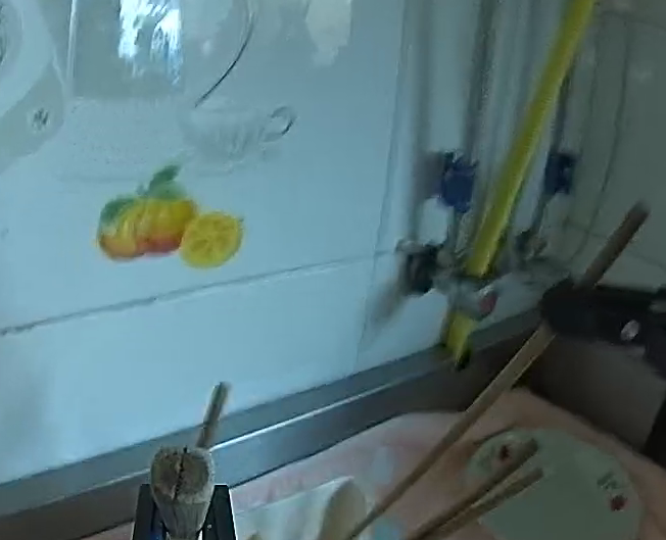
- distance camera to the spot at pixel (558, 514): 55.2 centimeters
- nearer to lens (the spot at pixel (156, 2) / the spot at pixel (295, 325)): the spot at pixel (156, 2)
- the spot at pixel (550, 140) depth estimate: 56.0 centimeters
